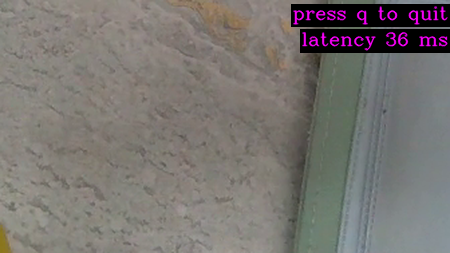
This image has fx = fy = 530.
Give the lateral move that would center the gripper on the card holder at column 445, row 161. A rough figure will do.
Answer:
right 50mm
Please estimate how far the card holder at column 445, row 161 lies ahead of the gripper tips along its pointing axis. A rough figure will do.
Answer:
54mm
